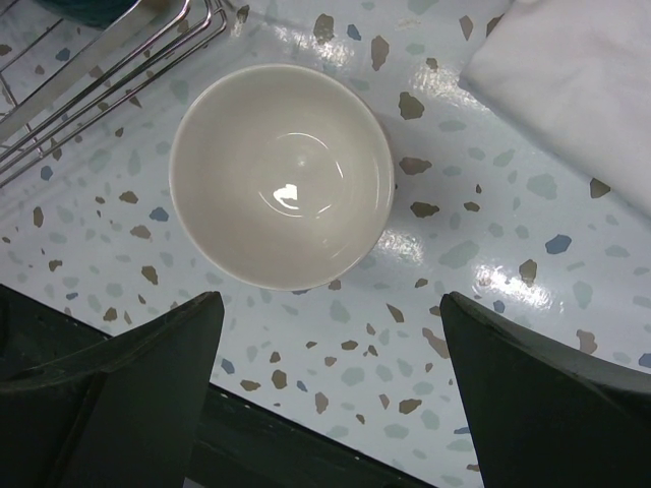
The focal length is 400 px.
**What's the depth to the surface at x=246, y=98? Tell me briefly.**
Maybe 20.8 cm.

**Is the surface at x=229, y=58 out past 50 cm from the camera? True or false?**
False.

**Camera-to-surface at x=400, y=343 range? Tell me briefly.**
Maybe 30.8 cm.

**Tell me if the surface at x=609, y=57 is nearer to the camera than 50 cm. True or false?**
True.

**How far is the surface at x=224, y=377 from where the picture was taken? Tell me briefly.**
Estimated at 36.1 cm.

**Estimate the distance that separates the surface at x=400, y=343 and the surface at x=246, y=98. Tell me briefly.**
I'd say 20.5 cm.

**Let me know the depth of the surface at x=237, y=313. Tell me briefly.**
34.0 cm, roughly.

